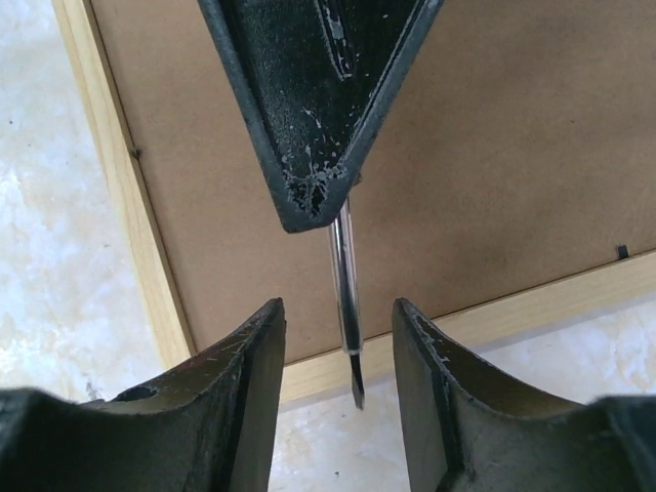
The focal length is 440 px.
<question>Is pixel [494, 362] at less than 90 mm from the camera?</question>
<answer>no</answer>
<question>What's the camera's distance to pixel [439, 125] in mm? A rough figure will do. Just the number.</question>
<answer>200</answer>
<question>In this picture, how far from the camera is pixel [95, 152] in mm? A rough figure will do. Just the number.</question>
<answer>230</answer>
